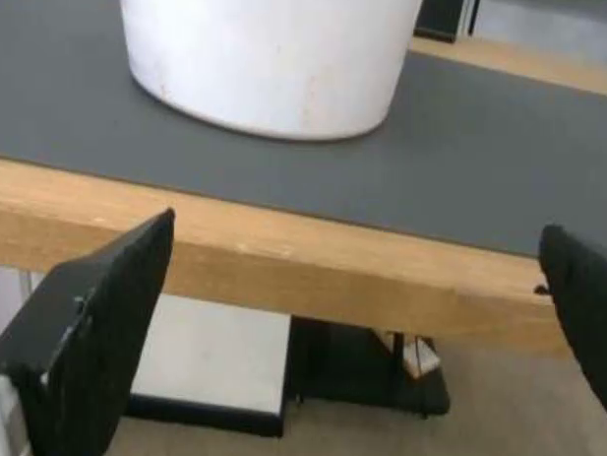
Distance of point (x=530, y=446) from the lens?
A) 86.9 centimetres
B) 60.8 centimetres
C) 124.2 centimetres
D) 177.5 centimetres
Answer: C
Which of the two, the mat near (x=496, y=170) or point (x=149, y=196), is further from the camera?
A) the mat near (x=496, y=170)
B) point (x=149, y=196)
Answer: A
Depth reading at point (x=291, y=43)?
A) 85.7 centimetres
B) 155.5 centimetres
C) 26.0 centimetres
D) 47.2 centimetres
Answer: C
How far into the scene is point (x=29, y=397), counting from the camera?
A) 3.8 centimetres
B) 7.8 centimetres
Answer: B
Say which is more distant from the camera: point (x=371, y=282) or point (x=9, y=10).
A) point (x=371, y=282)
B) point (x=9, y=10)
Answer: B
